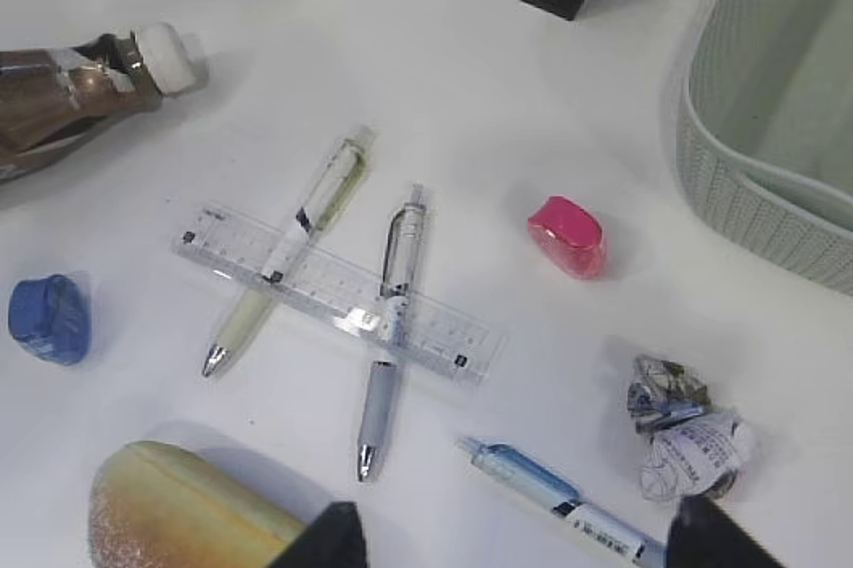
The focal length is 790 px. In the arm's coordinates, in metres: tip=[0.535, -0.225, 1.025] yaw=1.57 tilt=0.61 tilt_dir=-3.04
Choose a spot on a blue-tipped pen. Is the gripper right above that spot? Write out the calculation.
Blue-tipped pen: pixel (564, 504)
Where the gripper would land: (538, 509)
Offset right in the image: about 0.012 m
Offset up in the image: about 0.002 m
Image right, in the arm's axes = (cos(yaw), sin(yaw)) = (cos(1.57), sin(1.57)) = (0.001, 1.000)
Image up, in the arm's axes = (-sin(yaw), cos(yaw)) = (-1.000, 0.001)
Move = offset right * image right + offset up * image up = 0.012 * (0.001, 1.000) + 0.002 * (-1.000, 0.001) = (-0.002, 0.012) m
Target = tip + move = (0.535, -0.225) + (-0.002, 0.012) = (0.533, -0.213) m
Length of the move = sqrt((-0.002)^2 + 0.012^2) = 0.012 m
Lined up (within 0.02 m)? 0.012 < 0.02, so yes
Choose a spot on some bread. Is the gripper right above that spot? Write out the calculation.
Bread: pixel (187, 531)
Where the gripper would land: (538, 509)
Offset right in the image: about -0.134 m
Offset up in the image: about -0.007 m
Image right, in the arm's axes = (cos(yaw), sin(yaw)) = (cos(1.57), sin(1.57)) = (0.001, 1.000)
Image up, in the arm's axes = (-sin(yaw), cos(yaw)) = (-1.000, 0.001)
Move = offset right * image right + offset up * image up = -0.134 * (0.001, 1.000) + (-0.007) * (-1.000, 0.001) = (0.007, -0.134) m
Target = tip + move = (0.535, -0.225) + (0.007, -0.134) = (0.542, -0.359) m
Length of the move = sqrt(0.007^2 + (-0.134)^2) = 0.134 m
Lined up (within 0.02 m)? 0.134 >= 0.02, so no
